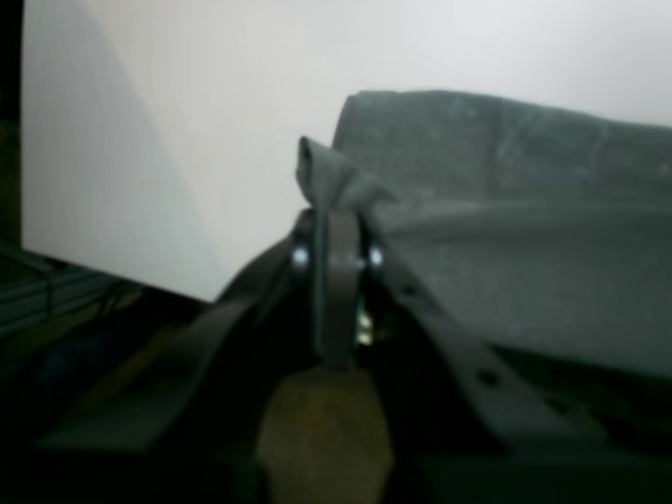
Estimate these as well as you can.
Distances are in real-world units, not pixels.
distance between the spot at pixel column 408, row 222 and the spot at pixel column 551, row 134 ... 0.070 m
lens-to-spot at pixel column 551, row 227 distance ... 0.170 m
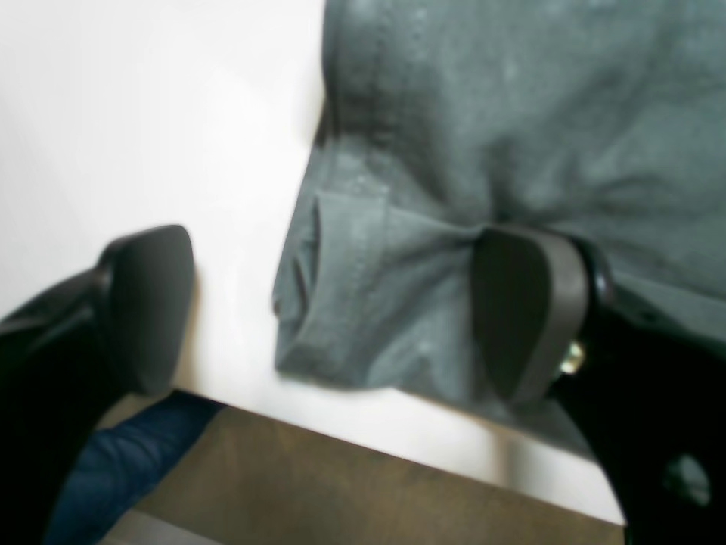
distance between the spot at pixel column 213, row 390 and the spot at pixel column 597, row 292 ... 0.127 m
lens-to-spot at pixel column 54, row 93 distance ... 0.123 m
